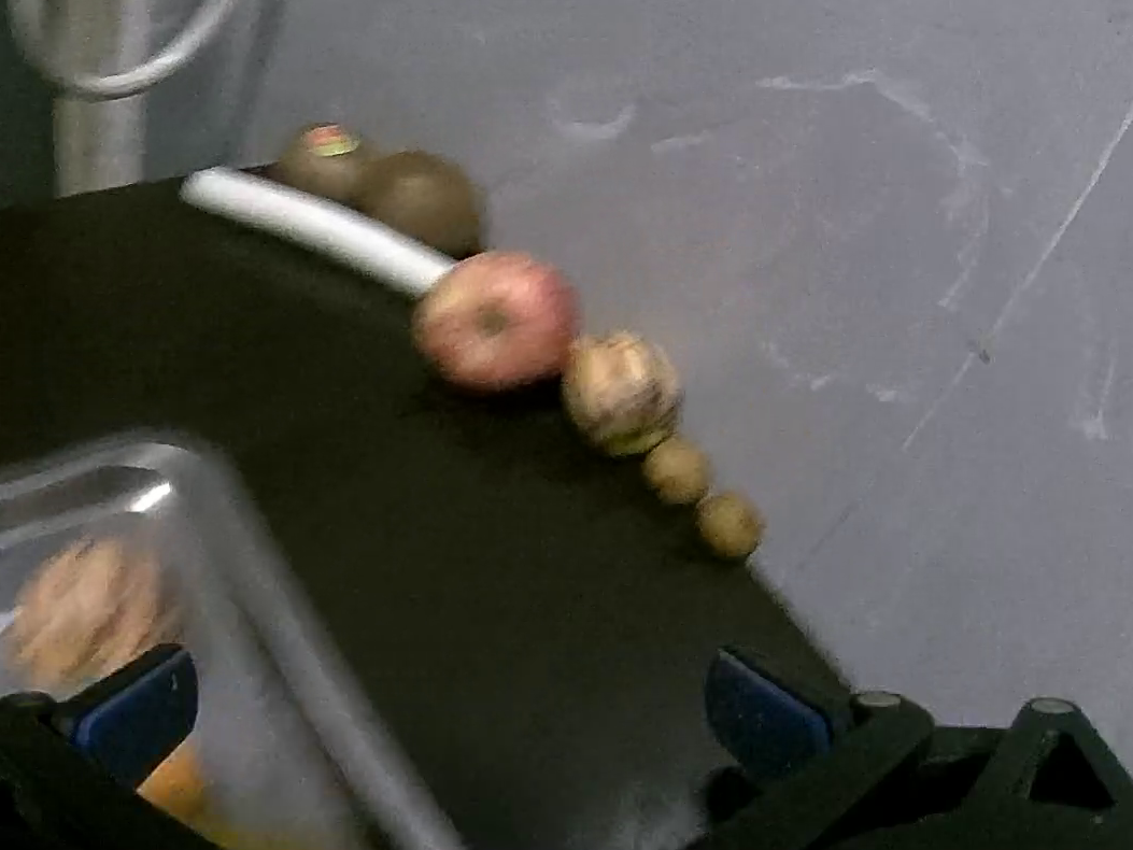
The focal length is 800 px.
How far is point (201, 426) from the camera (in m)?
0.313
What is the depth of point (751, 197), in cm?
29.2
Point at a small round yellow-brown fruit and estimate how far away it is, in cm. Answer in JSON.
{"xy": [680, 472], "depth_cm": 33.4}
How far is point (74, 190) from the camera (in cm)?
67.4
